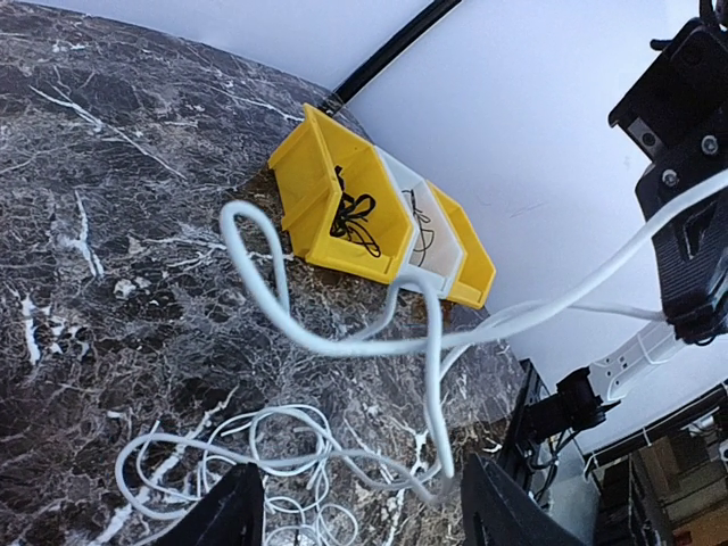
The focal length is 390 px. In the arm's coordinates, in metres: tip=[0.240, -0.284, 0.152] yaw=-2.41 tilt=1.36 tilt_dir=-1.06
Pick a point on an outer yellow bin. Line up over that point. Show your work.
Outer yellow bin: pixel (320, 145)
Going straight down, the gripper lands at: (171, 524)
Offset right in the picture: about 0.003 m
Offset up in the picture: about 0.318 m
Picture right, in the arm's axes = (cos(yaw), sin(yaw)) = (cos(-2.41), sin(-2.41)) = (-0.744, -0.668)
Picture up, in the arm's axes = (-sin(yaw), cos(yaw)) = (0.668, -0.744)
Move = offset right * picture right + offset up * picture up = 0.003 * (-0.744, -0.668) + 0.318 * (0.668, -0.744) = (0.210, -0.239) m
New position = tip + move = (0.240, -0.284) + (0.210, -0.239) = (0.450, -0.523) m
Distance to move = sqrt(0.210^2 + (-0.239)^2) = 0.318 m
Lined up before moving (within 0.02 m)? 0.318 >= 0.02, so no
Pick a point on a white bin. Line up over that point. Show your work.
White bin: pixel (440, 264)
Going straight down, the gripper lands at: (171, 524)
Offset right in the picture: about 0.229 m
Offset up in the picture: about 0.351 m
Picture right, in the arm's axes = (cos(yaw), sin(yaw)) = (cos(-2.41), sin(-2.41)) = (-0.744, -0.668)
Picture up, in the arm's axes = (-sin(yaw), cos(yaw)) = (0.668, -0.744)
Move = offset right * picture right + offset up * picture up = 0.229 * (-0.744, -0.668) + 0.351 * (0.668, -0.744) = (0.064, -0.414) m
New position = tip + move = (0.240, -0.284) + (0.064, -0.414) = (0.304, -0.698) m
Distance to move = sqrt(0.064^2 + (-0.414)^2) = 0.419 m
Lined up before moving (within 0.02 m)? 0.419 >= 0.02, so no
